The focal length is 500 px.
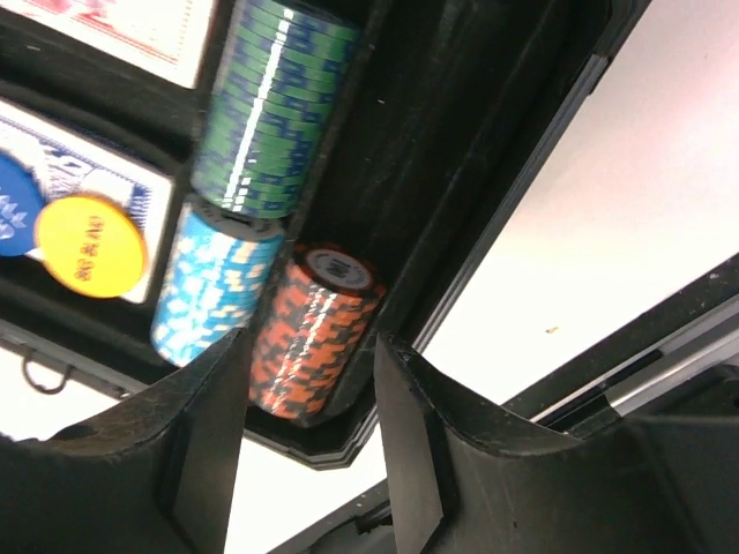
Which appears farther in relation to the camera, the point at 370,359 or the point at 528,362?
the point at 528,362

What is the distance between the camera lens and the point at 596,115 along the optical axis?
0.189 m

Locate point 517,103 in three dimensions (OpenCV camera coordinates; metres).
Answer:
(0.044, -0.053, 0.156)

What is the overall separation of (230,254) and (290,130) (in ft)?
0.166

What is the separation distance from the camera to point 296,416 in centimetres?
21.2

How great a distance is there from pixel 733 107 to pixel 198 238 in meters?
0.193

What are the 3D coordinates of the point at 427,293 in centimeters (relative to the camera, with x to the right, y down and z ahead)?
(2.0, 0.6, 18.2)

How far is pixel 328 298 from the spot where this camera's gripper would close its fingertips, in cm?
3.6

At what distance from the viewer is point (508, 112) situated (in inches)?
6.21

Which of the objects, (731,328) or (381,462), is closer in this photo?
(731,328)

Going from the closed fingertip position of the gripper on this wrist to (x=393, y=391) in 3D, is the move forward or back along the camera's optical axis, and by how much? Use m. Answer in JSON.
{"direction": "back", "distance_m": 0.040}

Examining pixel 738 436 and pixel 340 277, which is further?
pixel 340 277

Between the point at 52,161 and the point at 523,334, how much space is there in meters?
0.216

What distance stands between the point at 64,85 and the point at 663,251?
0.253m

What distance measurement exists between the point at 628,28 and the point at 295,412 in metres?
0.173

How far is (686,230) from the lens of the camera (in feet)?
0.675

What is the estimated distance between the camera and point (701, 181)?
197 mm

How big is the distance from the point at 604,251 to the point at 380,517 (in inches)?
8.32

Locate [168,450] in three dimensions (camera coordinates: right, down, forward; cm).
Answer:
(-2.7, 2.3, 6.5)

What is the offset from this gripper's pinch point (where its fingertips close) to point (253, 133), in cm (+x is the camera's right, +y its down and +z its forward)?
(-2.0, -6.4, 0.9)

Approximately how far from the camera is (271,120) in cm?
15.6

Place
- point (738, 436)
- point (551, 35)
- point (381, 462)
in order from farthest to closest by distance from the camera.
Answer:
point (381, 462) > point (551, 35) > point (738, 436)

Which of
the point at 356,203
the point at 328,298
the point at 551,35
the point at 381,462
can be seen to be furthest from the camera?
the point at 381,462

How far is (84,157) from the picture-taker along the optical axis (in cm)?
19.1

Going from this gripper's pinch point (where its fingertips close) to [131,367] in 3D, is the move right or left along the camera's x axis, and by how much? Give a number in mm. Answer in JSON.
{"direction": "left", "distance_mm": 87}

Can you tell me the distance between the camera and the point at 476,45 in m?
0.169

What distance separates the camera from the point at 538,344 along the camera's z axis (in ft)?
0.778
